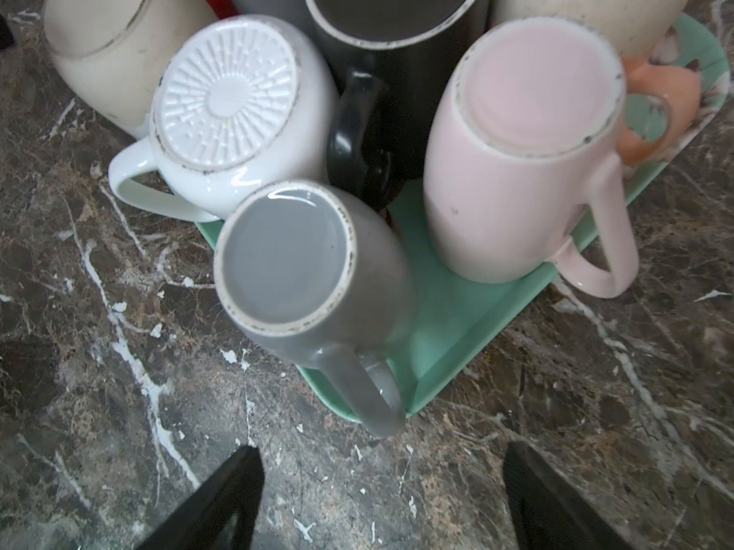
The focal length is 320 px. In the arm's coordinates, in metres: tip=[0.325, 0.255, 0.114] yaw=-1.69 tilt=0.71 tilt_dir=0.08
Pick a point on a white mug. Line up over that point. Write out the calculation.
White mug: at (243, 102)
Where the gripper would land: (403, 418)
Gap right in the picture ≈ -0.063 m
Gap up in the picture ≈ 0.132 m
Picture right, in the arm's axes = (cos(yaw), sin(yaw)) = (cos(-1.69), sin(-1.69)) = (-0.119, -0.993)
Picture up, in the arm's axes = (-sin(yaw), cos(yaw)) = (0.993, -0.119)
Move = gap right * picture right + gap up * picture up = -0.063 * (-0.119, -0.993) + 0.132 * (0.993, -0.119) = (0.139, 0.047) m
New position = tip + move = (0.325, 0.255) + (0.139, 0.047) = (0.464, 0.302) m
Length of the move = sqrt(0.139^2 + 0.047^2) = 0.147 m
Lined up to begin with (within 0.02 m)? 0.147 >= 0.02, so no
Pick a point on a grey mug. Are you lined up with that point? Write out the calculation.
Grey mug: at (312, 275)
Where the gripper would land: (403, 418)
Gap right in the picture ≈ -0.021 m
Gap up in the picture ≈ 0.053 m
Picture right, in the arm's axes = (cos(yaw), sin(yaw)) = (cos(-1.69), sin(-1.69)) = (-0.119, -0.993)
Picture up, in the arm's axes = (-sin(yaw), cos(yaw)) = (0.993, -0.119)
Move = gap right * picture right + gap up * picture up = -0.021 * (-0.119, -0.993) + 0.053 * (0.993, -0.119) = (0.055, 0.015) m
New position = tip + move = (0.325, 0.255) + (0.055, 0.015) = (0.380, 0.270) m
Length of the move = sqrt(0.055^2 + 0.015^2) = 0.057 m
Lined up (within 0.02 m)? 0.057 >= 0.02, so no
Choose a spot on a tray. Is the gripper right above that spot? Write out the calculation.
Tray: at (466, 311)
Where the gripper would land: (403, 418)
Gap right in the picture ≈ 0.037 m
Gap up in the picture ≈ 0.055 m
Picture right, in the arm's axes = (cos(yaw), sin(yaw)) = (cos(-1.69), sin(-1.69)) = (-0.119, -0.993)
Picture up, in the arm's axes = (-sin(yaw), cos(yaw)) = (0.993, -0.119)
Move = gap right * picture right + gap up * picture up = 0.037 * (-0.119, -0.993) + 0.055 * (0.993, -0.119) = (0.050, -0.043) m
New position = tip + move = (0.325, 0.255) + (0.050, -0.043) = (0.375, 0.212) m
Length of the move = sqrt(0.050^2 + (-0.043)^2) = 0.066 m
Lined up (within 0.02 m)? 0.066 >= 0.02, so no
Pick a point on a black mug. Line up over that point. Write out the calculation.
Black mug: at (394, 45)
Where the gripper would land: (403, 418)
Gap right in the picture ≈ 0.005 m, ignoring height (the point only appears left of the landing spot because of the viewpoint)
Gap up in the picture ≈ 0.146 m
Picture right, in the arm's axes = (cos(yaw), sin(yaw)) = (cos(-1.69), sin(-1.69)) = (-0.119, -0.993)
Picture up, in the arm's axes = (-sin(yaw), cos(yaw)) = (0.993, -0.119)
Move = gap right * picture right + gap up * picture up = 0.005 * (-0.119, -0.993) + 0.146 * (0.993, -0.119) = (0.144, -0.022) m
New position = tip + move = (0.325, 0.255) + (0.144, -0.022) = (0.469, 0.233) m
Length of the move = sqrt(0.144^2 + (-0.022)^2) = 0.146 m
Lined up to begin with (within 0.02 m)? 0.146 >= 0.02, so no
